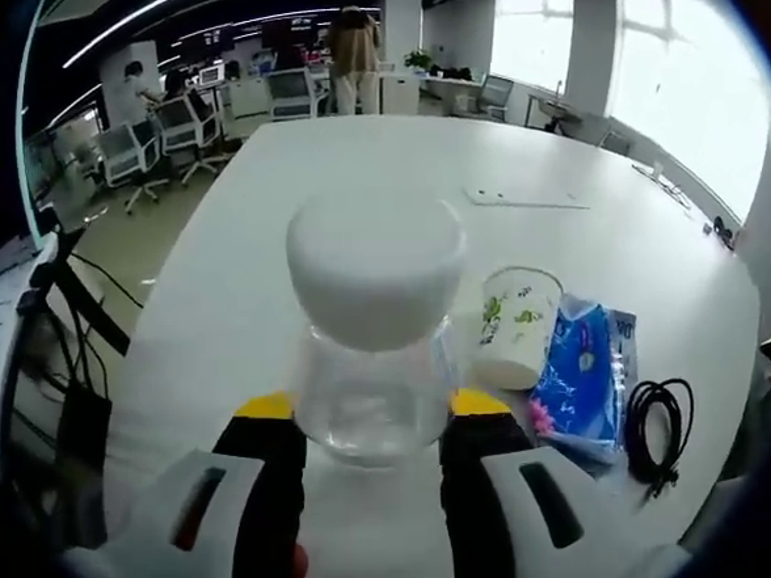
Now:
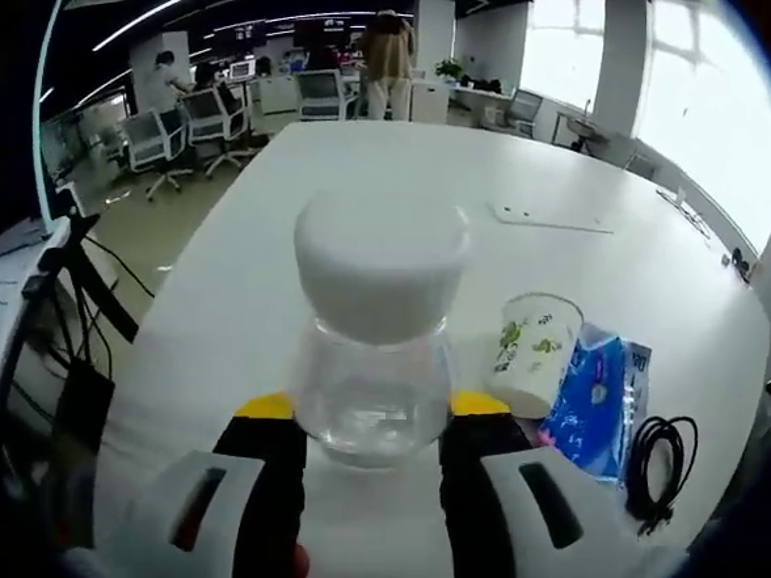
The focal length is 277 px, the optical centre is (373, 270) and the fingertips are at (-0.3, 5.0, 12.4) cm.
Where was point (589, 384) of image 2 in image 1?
[576, 352]
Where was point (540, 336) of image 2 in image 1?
[521, 308]
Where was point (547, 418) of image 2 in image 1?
[536, 387]
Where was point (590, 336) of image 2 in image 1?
[572, 306]
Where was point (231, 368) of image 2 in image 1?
[225, 368]
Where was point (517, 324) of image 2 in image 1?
[497, 299]
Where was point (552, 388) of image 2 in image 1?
[538, 357]
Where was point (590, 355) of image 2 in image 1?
[574, 325]
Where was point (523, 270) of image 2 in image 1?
[500, 248]
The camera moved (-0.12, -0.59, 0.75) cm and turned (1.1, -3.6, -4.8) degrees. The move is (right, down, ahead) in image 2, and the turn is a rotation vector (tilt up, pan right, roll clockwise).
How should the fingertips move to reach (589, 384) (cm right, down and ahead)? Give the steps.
In image 1: (576, 352)
Lens distortion: too large to triangulate
Depth by eye ≈ 15.8 cm
Right of the camera ≈ 17.4 cm
Down from the camera ≈ 9.2 cm
Offset = (right, down, depth) − fingertips = (17.4, 9.2, 15.8) − (-0.3, 5.0, 12.4) = (17.7, 4.2, 3.4) cm
Between the fingers? no
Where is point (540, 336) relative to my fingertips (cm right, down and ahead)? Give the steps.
In image 1: (521, 308)
Lens distortion: too large to triangulate
Depth by eye ≈ 15.8 cm
Right of the camera ≈ 11.3 cm
Down from the camera ≈ 4.4 cm
Offset = (right, down, depth) − fingertips = (11.3, 4.4, 15.8) − (-0.3, 5.0, 12.4) = (11.6, -0.6, 3.4) cm
Between the fingers? no
